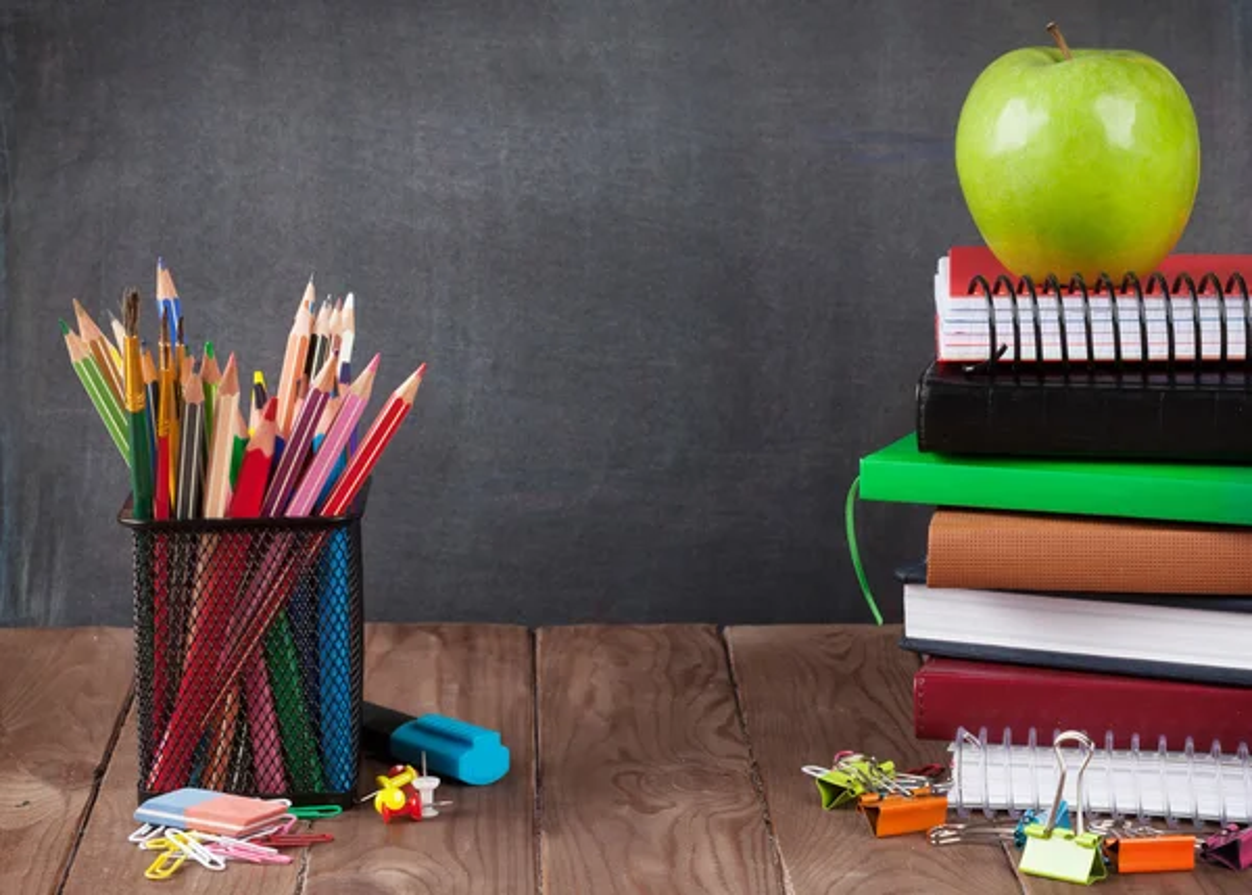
the green apple at 1077,161 distance from the purple pencil at 299,441 (centimetres)	30.0
sensor-to-wire mesh pencil holder at 251,656 distance (centimetres)	96.7
distance from camera to the blue pencil at 334,654 (centimetres)	98.0
the green apple at 1077,161 z-depth (centimetres)	101.6
range to the spot at pixel 420,180 (centimetres)	127.2
the orange pencil at 295,361 distance from lens (centimetres)	98.9
the purple pencil at 299,441 observed depth (centimetres)	96.8
